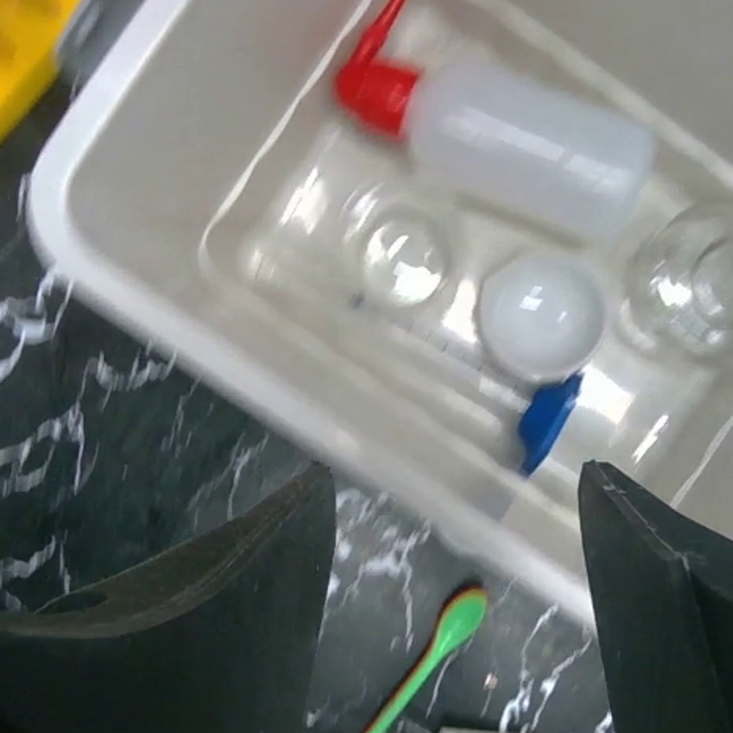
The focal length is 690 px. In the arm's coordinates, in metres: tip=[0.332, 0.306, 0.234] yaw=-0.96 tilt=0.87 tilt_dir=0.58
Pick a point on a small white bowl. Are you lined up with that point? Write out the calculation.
Small white bowl: at (543, 300)
Spot straight below the gripper: (433, 415)
Error right in the picture ~ 0.060 m
Error up in the picture ~ 0.061 m
Picture right, in the arm's axes = (cos(yaw), sin(yaw)) = (cos(-0.96), sin(-0.96)) = (0.574, -0.819)
Picture up, in the arm's axes = (-sin(yaw), cos(yaw)) = (0.819, 0.574)
Move = error right * picture right + error up * picture up = 0.060 * (0.574, -0.819) + 0.061 * (0.819, 0.574) = (0.084, -0.014) m
Goal = tip + move = (0.332, 0.306) + (0.084, -0.014) = (0.416, 0.292) m
Length of the move = sqrt(0.084**2 + (-0.014)**2) = 0.085 m
Lined up (within 0.02 m)? 0.085 >= 0.02, so no
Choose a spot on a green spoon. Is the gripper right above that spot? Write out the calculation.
Green spoon: at (464, 610)
Spot straight below the gripper: (433, 415)
Error right in the picture ~ 0.016 m
Error up in the picture ~ -0.103 m
Picture right, in the arm's axes = (cos(yaw), sin(yaw)) = (cos(-0.96), sin(-0.96)) = (0.574, -0.819)
Picture up, in the arm's axes = (-sin(yaw), cos(yaw)) = (0.819, 0.574)
Move = error right * picture right + error up * picture up = 0.016 * (0.574, -0.819) + (-0.103) * (0.819, 0.574) = (-0.075, -0.072) m
Goal = tip + move = (0.332, 0.306) + (-0.075, -0.072) = (0.257, 0.234) m
Length of the move = sqrt((-0.075)**2 + (-0.072)**2) = 0.104 m
Lined up (within 0.02 m)? 0.104 >= 0.02, so no
